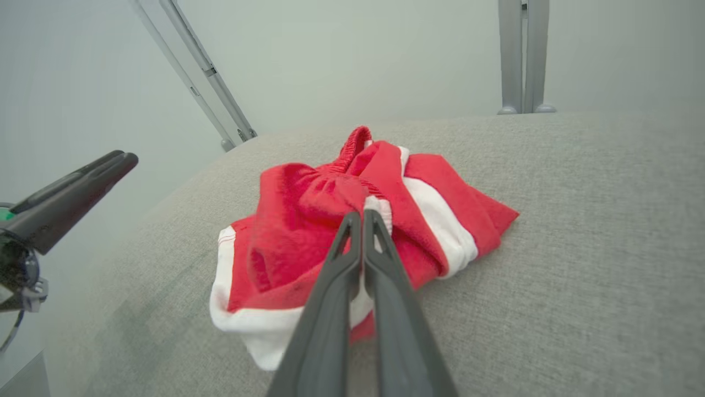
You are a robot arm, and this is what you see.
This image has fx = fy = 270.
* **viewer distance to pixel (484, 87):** 57.2 centimetres.
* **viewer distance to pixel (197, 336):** 20.9 centimetres.
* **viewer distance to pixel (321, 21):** 67.0 centimetres.
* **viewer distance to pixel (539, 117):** 28.3 centimetres.
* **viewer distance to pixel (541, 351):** 12.4 centimetres.
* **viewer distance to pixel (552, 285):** 14.4 centimetres.
